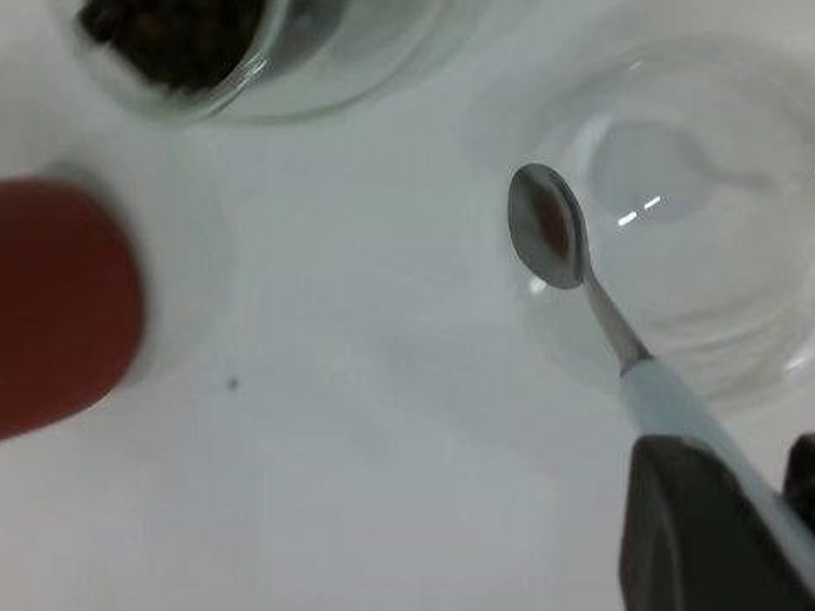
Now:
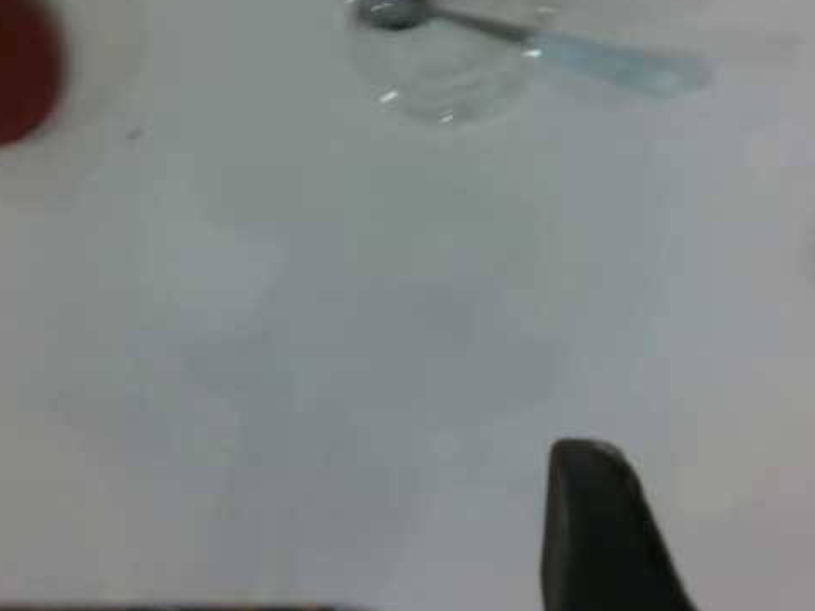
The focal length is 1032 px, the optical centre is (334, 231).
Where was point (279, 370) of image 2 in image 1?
out of view
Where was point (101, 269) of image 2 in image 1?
[229, 550]
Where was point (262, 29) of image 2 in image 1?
[376, 248]
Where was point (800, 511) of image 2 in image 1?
out of view
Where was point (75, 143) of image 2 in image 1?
[175, 391]
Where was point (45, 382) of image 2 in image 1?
out of view
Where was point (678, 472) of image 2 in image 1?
out of view
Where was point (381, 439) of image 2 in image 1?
out of view
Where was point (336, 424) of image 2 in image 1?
out of view
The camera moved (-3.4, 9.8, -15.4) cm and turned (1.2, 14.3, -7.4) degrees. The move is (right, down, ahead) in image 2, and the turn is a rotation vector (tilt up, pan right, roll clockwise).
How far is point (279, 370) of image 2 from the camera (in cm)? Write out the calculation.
Match in image 1: out of view, so can't triangulate
Depth by eye ≈ 48.4 cm
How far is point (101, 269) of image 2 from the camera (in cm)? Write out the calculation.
Match in image 1: (229, 550)
Lens distortion: small
Without the rotation = (229, 550) rotated by (-1.2, -14.3, 7.4) degrees = (-91, 561)
Parallax in y = 561 - 269 = 292 px
Pixels from centre = 561 - 231 = 330 px
Depth = (focal length · move down - pixels from centre · move ahead) / parallax = (1032 · 9.8 - 330 · (-15.4)) / 292 = (10113.6 - (-5082)) / 292 = 15195.6 / 292 = 52.0 cm
